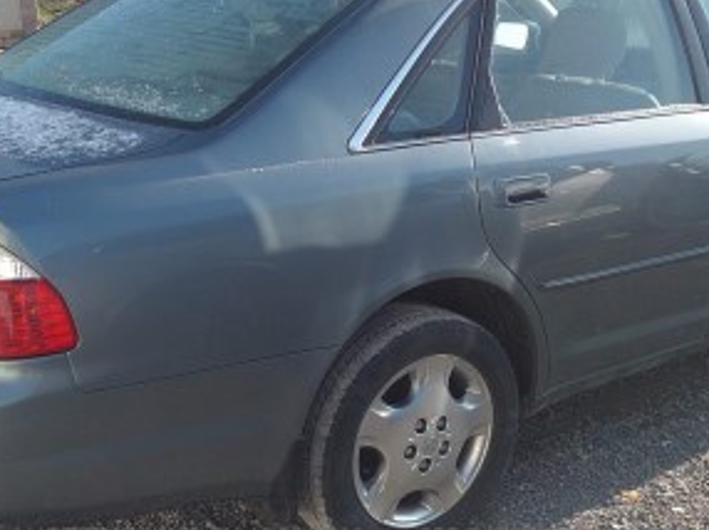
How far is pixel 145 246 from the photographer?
238 centimetres

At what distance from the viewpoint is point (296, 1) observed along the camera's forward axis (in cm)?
304

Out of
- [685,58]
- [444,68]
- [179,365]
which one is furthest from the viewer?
[685,58]

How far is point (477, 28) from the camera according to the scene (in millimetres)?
3023

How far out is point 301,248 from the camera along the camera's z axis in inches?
101

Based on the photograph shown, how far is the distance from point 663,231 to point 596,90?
0.46 metres

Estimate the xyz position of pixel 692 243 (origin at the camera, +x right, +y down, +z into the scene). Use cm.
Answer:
(103, -6, 336)

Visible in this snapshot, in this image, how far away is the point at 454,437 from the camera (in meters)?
2.99

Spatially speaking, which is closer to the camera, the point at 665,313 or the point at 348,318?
the point at 348,318

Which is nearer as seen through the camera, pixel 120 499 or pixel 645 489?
pixel 120 499

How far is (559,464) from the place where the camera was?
349 cm

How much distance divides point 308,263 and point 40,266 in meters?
0.61

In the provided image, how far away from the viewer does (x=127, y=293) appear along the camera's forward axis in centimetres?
237

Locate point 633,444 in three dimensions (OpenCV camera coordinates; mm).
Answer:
(899, 578, 3599)

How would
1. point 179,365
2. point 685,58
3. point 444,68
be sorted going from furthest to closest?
point 685,58, point 444,68, point 179,365

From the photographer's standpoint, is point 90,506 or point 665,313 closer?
point 90,506

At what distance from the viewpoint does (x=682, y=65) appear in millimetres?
3471

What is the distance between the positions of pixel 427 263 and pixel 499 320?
0.40 metres

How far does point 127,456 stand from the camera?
97.5 inches

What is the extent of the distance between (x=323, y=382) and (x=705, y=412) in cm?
169

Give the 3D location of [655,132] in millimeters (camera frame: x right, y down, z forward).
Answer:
(890, -392, 3272)

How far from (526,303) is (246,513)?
1012mm

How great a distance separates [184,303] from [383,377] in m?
0.58
